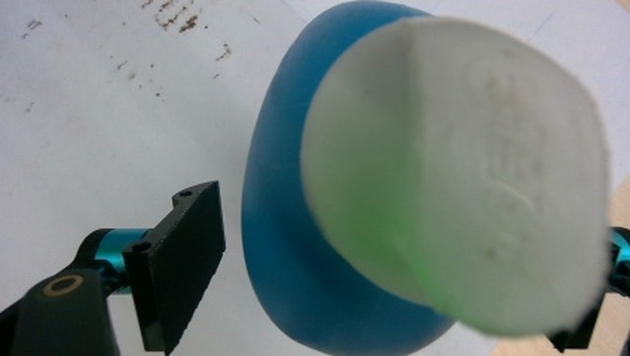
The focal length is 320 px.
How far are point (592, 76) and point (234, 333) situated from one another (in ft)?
1.06

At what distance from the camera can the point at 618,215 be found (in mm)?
236

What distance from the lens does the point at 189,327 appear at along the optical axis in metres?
0.20

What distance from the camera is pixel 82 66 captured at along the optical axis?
8.63 inches

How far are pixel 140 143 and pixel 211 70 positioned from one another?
0.07 meters

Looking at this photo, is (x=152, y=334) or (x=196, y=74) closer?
(x=152, y=334)

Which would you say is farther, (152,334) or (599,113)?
(599,113)

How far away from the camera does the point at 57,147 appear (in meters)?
0.21

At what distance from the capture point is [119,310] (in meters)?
0.20

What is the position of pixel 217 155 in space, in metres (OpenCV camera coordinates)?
(-0.066, -0.015, 0.219)

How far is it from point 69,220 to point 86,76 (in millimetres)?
98

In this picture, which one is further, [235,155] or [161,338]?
[235,155]

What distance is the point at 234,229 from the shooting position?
0.21 meters

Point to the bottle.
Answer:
(297, 284)

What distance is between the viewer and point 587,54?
250 millimetres

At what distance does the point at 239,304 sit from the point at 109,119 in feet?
0.50

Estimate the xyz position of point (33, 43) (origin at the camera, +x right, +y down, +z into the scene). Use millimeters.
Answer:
(-191, -91, 218)

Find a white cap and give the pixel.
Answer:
(452,169)

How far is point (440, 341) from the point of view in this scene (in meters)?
0.22
